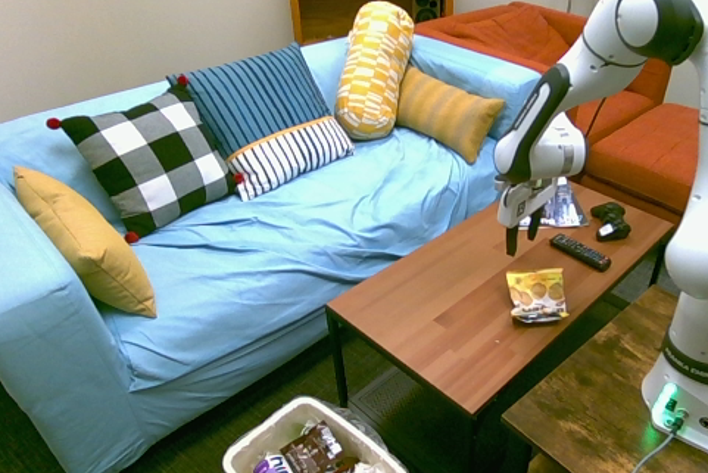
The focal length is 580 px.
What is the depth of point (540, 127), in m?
0.982
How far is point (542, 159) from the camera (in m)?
1.057
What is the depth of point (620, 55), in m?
0.861
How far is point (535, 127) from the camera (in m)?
0.985
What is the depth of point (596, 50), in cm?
87.4
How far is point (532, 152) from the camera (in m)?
1.033
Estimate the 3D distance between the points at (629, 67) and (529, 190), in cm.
38.2
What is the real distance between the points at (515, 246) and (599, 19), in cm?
55.1
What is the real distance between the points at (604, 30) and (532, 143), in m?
0.229
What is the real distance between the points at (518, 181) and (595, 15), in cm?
31.9
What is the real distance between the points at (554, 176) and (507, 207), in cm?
13.4
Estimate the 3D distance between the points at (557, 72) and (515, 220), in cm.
36.6
